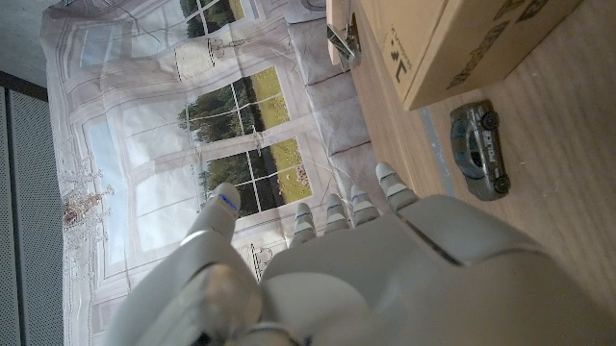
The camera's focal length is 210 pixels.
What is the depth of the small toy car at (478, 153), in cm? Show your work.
True size ≈ 7.0 cm
Endpoints: (470, 104), (487, 200)
Size in the image = √((487 - 470)² + (200 - 104)²) = 97 px
Depth = focal length × true size / size in the image = 210 × 7.0 / 97 = 15.2 cm
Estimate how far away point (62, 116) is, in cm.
61.6
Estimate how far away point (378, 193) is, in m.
0.502
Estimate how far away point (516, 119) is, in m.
0.142
